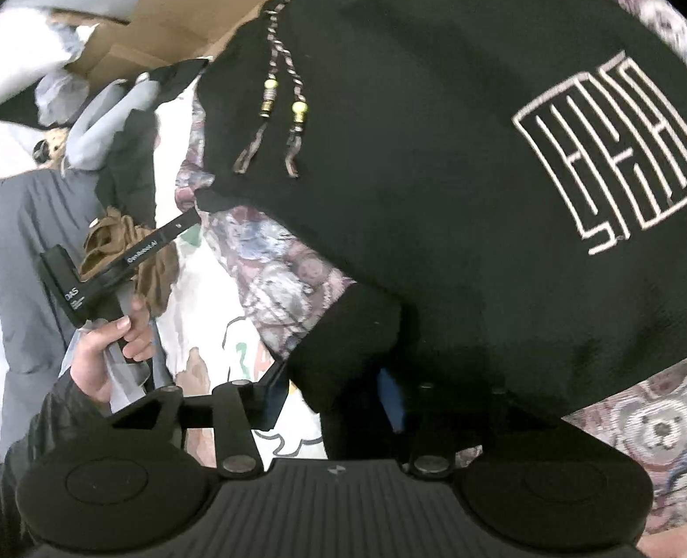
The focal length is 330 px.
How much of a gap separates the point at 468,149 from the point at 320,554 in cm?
16.4

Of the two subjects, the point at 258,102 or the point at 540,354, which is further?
the point at 258,102

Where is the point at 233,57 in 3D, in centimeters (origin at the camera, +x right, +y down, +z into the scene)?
(-13.2, -27.2, 31.5)

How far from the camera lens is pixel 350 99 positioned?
0.20 meters

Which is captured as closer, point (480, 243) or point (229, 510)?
point (229, 510)

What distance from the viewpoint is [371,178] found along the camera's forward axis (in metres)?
0.19

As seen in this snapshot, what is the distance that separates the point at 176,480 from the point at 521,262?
13.8 cm

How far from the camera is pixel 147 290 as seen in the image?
0.45 metres

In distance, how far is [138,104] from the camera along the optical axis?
501mm

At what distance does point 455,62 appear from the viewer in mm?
147

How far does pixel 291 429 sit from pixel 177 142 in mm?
475

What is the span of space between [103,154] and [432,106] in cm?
68.2

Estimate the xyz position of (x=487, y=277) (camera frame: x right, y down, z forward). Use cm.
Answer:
(6.3, -0.1, 13.3)

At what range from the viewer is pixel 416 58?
0.17 m

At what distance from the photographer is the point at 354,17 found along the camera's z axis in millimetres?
197

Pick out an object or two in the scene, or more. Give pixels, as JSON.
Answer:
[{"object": "white maze-like embroidered emblem", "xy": [605, 153]}]

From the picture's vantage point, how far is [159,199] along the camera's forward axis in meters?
0.49

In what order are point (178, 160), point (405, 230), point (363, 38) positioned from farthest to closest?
point (178, 160) → point (363, 38) → point (405, 230)
